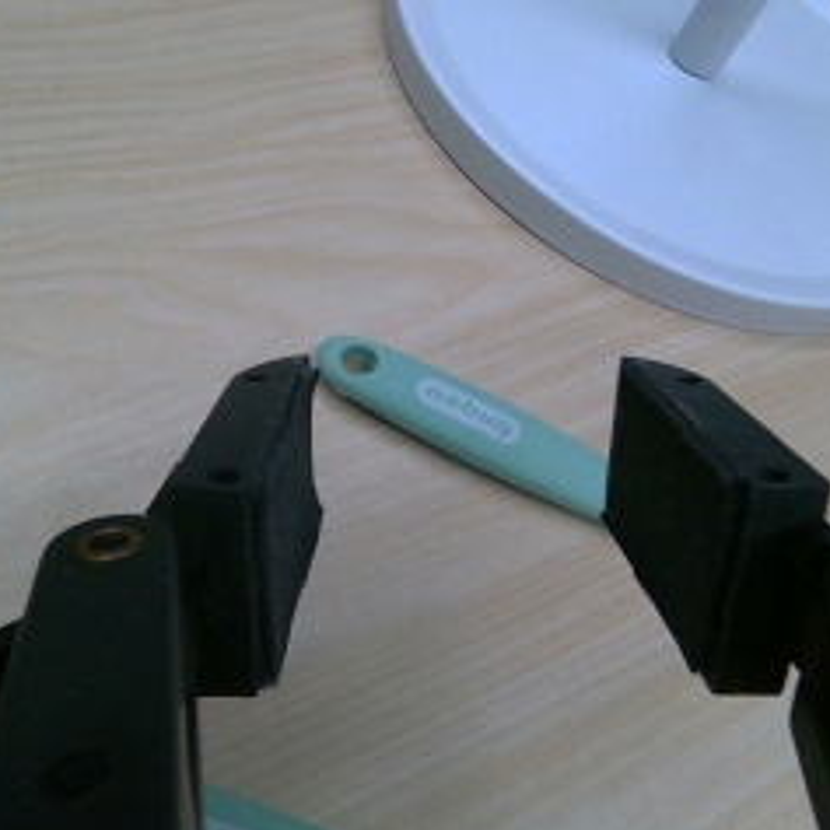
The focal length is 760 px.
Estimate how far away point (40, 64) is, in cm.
18.8
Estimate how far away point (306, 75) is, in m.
0.213
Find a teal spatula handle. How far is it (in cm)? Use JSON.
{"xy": [446, 411], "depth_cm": 16.0}
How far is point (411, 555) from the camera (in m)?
0.150
